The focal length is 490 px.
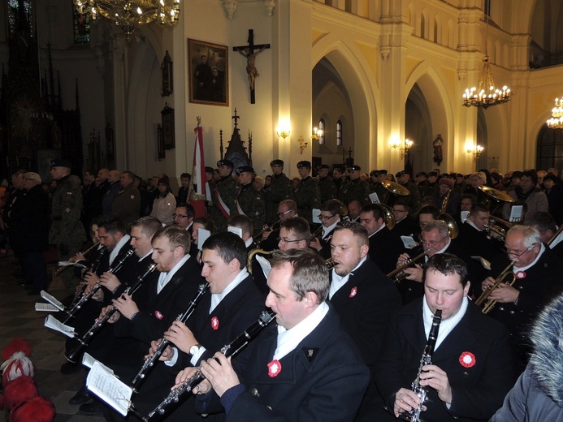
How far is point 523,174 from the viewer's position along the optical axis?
30.2ft

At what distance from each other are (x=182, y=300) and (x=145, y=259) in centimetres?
95

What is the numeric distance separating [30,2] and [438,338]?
21.7m

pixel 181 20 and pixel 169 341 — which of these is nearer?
pixel 169 341

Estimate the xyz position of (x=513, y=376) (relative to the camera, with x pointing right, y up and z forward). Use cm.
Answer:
(123, -88, 258)

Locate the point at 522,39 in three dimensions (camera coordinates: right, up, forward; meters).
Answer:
(12.59, 8.97, 25.39)

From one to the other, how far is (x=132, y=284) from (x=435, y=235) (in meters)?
2.69

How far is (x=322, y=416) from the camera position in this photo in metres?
2.01

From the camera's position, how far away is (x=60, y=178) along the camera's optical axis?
24.9 ft

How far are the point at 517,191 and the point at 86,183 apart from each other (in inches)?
371

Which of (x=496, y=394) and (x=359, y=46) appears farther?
(x=359, y=46)

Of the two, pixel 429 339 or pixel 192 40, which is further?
pixel 192 40

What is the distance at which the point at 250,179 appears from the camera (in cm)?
839

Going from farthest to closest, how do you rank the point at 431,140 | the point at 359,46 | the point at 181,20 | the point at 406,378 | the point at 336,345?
the point at 431,140
the point at 359,46
the point at 181,20
the point at 406,378
the point at 336,345

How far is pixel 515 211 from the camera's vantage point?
258 inches

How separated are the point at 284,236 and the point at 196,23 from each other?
949 centimetres

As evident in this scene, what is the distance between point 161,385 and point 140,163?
43.0ft

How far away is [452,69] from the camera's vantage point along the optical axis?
21141 millimetres

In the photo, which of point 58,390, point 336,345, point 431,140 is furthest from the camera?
point 431,140

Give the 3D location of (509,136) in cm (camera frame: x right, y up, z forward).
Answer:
(1201, 391, 2561)

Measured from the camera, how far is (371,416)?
9.49ft

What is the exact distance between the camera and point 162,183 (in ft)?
31.2

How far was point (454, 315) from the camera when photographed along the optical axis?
2650mm
